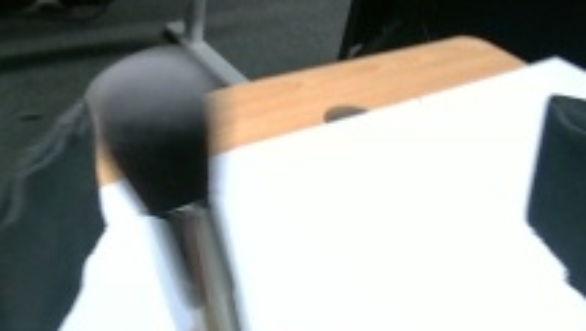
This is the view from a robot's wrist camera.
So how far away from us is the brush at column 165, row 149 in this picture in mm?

Approx. 132 millimetres

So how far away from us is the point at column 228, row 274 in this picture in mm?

Approx. 151 millimetres

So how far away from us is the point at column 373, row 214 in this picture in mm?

Approx. 353 millimetres

